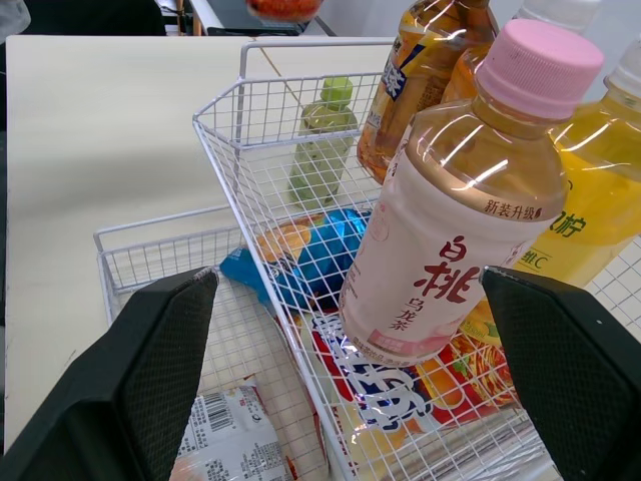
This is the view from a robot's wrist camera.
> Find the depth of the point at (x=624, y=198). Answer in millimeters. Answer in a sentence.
Its depth is about 148 mm.
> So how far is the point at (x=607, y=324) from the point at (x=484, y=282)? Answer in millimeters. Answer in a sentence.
It's about 39 mm.
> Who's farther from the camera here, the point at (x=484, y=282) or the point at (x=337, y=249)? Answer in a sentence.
It would be the point at (x=337, y=249).
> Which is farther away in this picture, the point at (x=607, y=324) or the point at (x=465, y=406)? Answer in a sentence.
The point at (x=465, y=406), it's more distant.
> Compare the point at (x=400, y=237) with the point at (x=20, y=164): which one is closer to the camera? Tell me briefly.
The point at (x=400, y=237), it seems.
